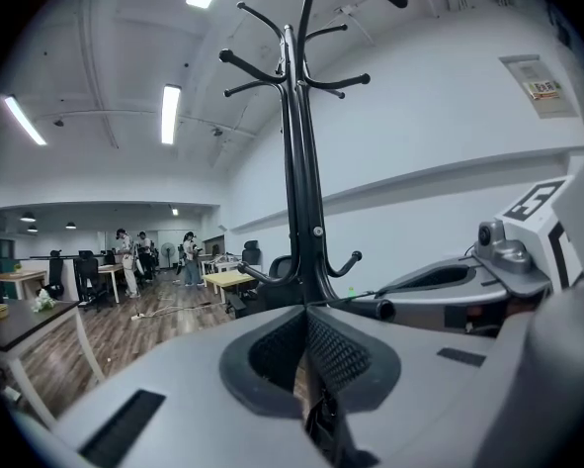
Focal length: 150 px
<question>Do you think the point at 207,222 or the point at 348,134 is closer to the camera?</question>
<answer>The point at 348,134</answer>
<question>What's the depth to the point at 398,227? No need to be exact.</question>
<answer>About 904 mm</answer>
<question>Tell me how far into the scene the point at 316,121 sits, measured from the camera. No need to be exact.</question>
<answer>About 1320 mm</answer>
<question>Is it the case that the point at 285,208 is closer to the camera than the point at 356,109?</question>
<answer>No</answer>
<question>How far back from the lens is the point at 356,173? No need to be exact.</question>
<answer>About 1059 mm</answer>
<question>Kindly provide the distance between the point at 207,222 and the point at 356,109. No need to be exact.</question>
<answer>About 4547 mm</answer>
